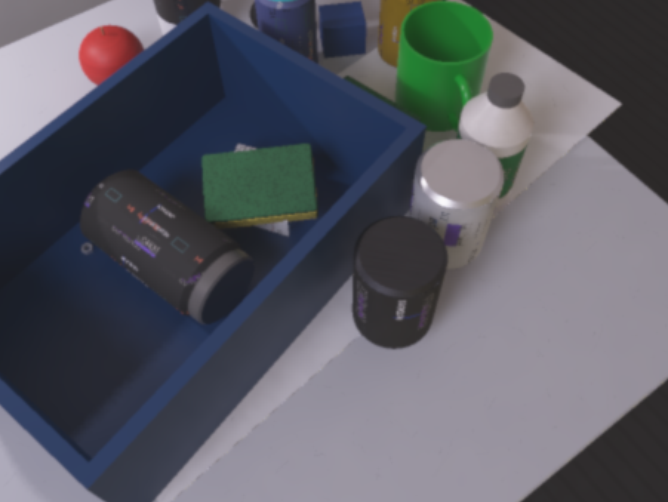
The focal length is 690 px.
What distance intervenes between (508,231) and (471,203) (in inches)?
5.23

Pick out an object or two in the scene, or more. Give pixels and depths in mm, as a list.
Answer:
- jar (288, 3): 668 mm
- block (342, 28): 766 mm
- mug (436, 80): 675 mm

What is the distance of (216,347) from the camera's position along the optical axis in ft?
1.603

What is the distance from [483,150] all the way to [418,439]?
9.83 inches

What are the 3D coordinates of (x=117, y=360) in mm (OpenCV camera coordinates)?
(-190, 96, 609)

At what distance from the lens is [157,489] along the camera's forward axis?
1.787 ft

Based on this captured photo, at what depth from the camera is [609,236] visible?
26.54 inches

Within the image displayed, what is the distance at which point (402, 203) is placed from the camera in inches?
25.84

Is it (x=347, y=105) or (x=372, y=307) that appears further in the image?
(x=347, y=105)

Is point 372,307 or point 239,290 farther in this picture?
point 239,290

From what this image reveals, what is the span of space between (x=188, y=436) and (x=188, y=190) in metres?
0.265

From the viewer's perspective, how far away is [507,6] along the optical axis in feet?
7.274

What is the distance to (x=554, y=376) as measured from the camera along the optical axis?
60.3 centimetres

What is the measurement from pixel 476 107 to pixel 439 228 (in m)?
0.114

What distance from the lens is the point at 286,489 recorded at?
0.558 metres

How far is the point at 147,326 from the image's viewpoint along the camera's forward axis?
0.625 m

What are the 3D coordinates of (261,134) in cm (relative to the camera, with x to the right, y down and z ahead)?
(-7.8, -12.6, 73.7)
